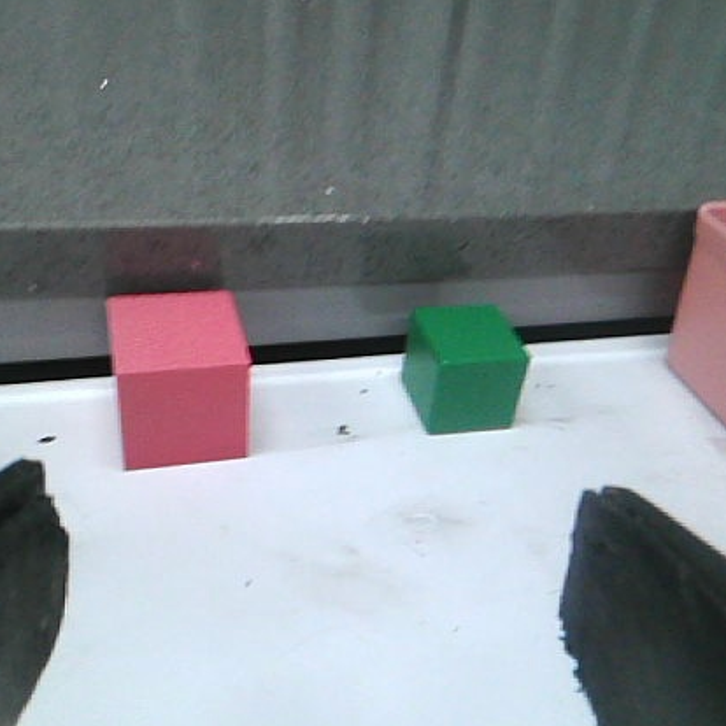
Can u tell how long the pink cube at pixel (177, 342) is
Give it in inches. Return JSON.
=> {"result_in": 3.2}
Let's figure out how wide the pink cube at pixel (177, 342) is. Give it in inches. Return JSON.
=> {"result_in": 2.2}
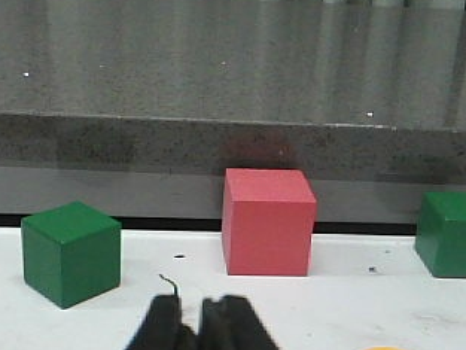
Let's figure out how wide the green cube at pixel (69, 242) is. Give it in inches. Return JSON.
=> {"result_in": 2.5}
